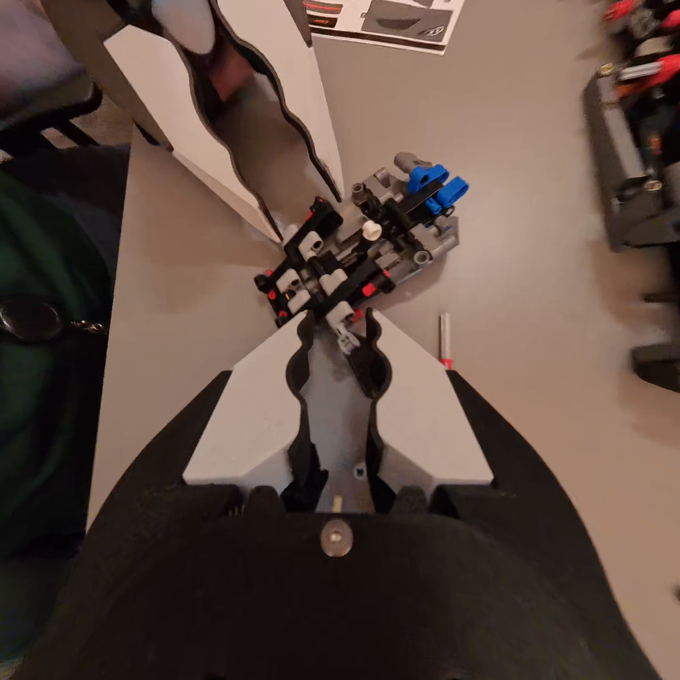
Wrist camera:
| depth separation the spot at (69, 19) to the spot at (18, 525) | 10 centimetres |
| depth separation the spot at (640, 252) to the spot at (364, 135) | 4 centimetres |
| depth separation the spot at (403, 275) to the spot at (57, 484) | 7 centimetres |
